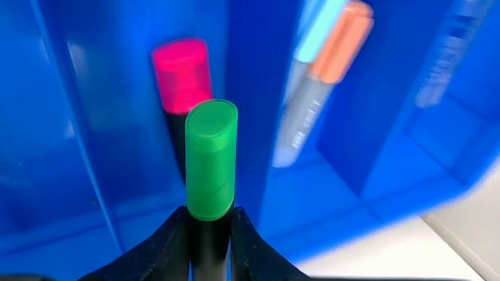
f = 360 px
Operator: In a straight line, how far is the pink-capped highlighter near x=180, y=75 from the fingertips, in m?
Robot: approx 0.07 metres
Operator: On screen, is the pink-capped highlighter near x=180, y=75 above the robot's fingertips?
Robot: yes
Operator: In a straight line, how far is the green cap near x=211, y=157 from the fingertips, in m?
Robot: approx 0.05 metres
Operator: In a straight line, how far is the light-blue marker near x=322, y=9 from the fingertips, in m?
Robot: approx 0.11 metres
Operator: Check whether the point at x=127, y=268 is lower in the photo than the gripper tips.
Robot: yes
